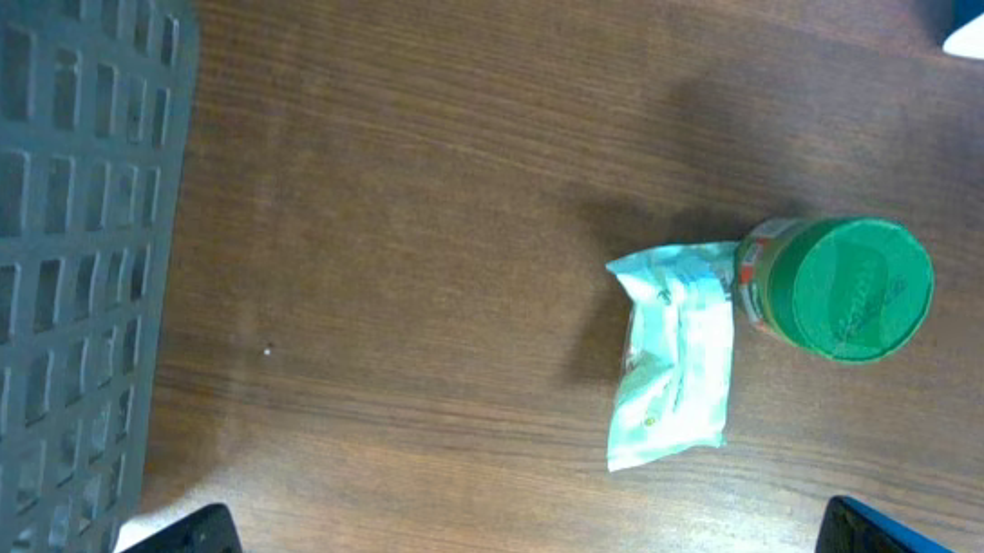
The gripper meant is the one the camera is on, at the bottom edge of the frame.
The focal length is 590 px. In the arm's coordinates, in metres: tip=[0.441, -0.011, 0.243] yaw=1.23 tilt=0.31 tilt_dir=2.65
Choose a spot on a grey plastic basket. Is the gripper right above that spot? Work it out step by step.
Grey plastic basket: at (71, 65)
Going straight down, the gripper lands at: (511, 320)
Offset right in the picture ≈ -0.163 m
Offset up in the picture ≈ 0.109 m
Picture right, in the arm's axes = (cos(yaw), sin(yaw)) = (cos(1.23), sin(1.23)) = (0.334, 0.942)
Picture up, in the arm's axes = (-sin(yaw), cos(yaw)) = (-0.942, 0.334)
Move = offset right × picture right + offset up × picture up = -0.163 × (0.334, 0.942) + 0.109 × (-0.942, 0.334) = (-0.157, -0.117) m
Goal = tip + move = (0.441, -0.011) + (-0.157, -0.117) = (0.284, -0.128) m
Length of the move = √((-0.157)² + (-0.117)²) = 0.196 m
Lined up (within 0.02 m)? 0.196 ≥ 0.02, so no
